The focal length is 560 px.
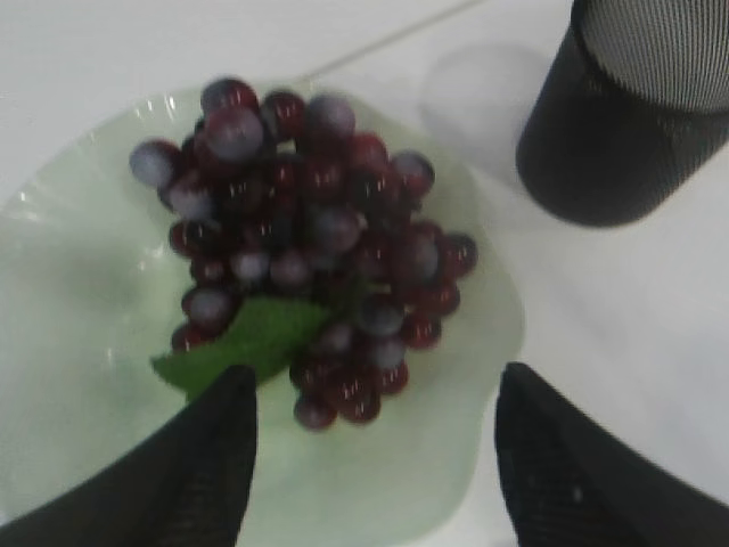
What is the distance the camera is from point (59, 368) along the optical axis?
0.232m

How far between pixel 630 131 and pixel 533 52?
0.423 feet

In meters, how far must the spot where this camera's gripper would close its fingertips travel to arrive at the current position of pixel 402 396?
0.136

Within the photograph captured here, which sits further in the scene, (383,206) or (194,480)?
(383,206)

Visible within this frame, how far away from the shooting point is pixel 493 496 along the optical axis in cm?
23.7

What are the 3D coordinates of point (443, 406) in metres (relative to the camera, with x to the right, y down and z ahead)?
(0.035, 0.067, 0.250)

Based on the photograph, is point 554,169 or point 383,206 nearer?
point 383,206

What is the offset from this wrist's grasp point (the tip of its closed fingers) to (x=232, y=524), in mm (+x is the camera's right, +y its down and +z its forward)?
(-26, 18, -17)

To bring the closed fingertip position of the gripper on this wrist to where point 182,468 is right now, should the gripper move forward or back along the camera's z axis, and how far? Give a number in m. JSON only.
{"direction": "back", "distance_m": 0.042}

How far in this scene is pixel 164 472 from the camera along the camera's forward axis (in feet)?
0.256

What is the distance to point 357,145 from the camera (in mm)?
215

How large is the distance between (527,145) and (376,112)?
84 millimetres

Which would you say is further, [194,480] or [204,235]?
[204,235]

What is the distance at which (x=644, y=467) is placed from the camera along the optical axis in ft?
0.263

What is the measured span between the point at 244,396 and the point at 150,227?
0.583ft

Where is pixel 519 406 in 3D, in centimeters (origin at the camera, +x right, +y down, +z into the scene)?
(2.8, 2.7, 10.2)

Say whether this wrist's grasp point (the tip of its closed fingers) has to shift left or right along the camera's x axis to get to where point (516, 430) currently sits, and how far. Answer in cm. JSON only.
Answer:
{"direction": "right", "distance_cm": 2.6}

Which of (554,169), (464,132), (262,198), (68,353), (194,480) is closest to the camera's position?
(194,480)

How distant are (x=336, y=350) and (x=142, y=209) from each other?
115 mm

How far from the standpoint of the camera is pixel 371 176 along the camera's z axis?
20.7cm

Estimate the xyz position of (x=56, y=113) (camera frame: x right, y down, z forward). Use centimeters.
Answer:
(-17.0, -7.9, 31.2)

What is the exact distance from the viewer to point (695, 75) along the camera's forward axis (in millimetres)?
229

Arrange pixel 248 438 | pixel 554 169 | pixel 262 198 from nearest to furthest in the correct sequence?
pixel 248 438, pixel 262 198, pixel 554 169

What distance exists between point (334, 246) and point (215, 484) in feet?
0.406

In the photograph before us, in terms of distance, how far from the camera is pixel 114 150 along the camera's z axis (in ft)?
0.819

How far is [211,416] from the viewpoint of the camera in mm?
94
